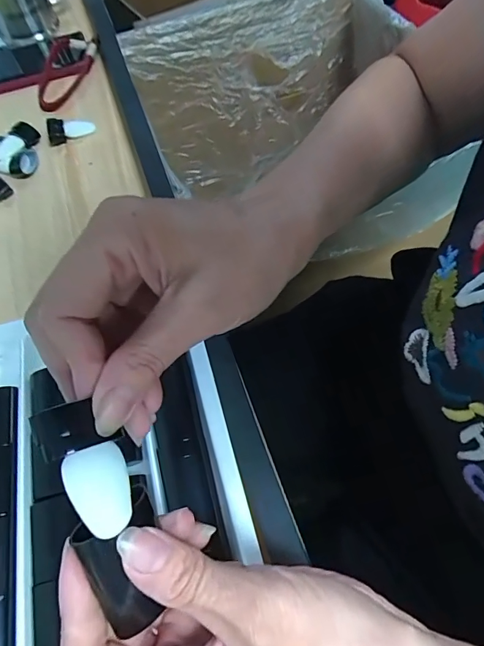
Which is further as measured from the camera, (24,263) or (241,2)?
(241,2)

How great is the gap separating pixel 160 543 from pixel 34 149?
467 millimetres

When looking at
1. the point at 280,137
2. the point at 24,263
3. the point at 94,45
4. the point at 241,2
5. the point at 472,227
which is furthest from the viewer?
the point at 280,137

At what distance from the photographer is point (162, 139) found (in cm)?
79.9

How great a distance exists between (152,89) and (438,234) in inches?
21.35

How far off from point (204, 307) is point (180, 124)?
2.385 ft

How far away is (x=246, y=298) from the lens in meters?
0.179

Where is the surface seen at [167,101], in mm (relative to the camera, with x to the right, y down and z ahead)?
(-131, -390, 747)

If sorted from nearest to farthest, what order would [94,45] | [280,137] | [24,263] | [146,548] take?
[146,548]
[24,263]
[94,45]
[280,137]

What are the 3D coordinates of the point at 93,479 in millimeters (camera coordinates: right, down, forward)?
(-56, 59, 160)

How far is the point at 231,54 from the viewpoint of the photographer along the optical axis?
2.377 ft

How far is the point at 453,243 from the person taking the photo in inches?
10.80

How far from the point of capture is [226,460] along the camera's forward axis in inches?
11.00

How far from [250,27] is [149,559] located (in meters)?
0.810

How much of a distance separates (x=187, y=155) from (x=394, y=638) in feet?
2.720

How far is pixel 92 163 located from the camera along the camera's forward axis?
1.527 feet

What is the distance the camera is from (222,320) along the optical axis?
0.579ft

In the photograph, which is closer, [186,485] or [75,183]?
[186,485]

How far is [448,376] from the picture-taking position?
0.256m

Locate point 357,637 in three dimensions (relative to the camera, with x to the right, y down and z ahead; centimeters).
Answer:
(4.0, 11.0, 14.8)

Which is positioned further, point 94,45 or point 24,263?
point 94,45

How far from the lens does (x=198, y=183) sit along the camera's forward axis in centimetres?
89.4

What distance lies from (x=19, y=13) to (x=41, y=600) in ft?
2.239
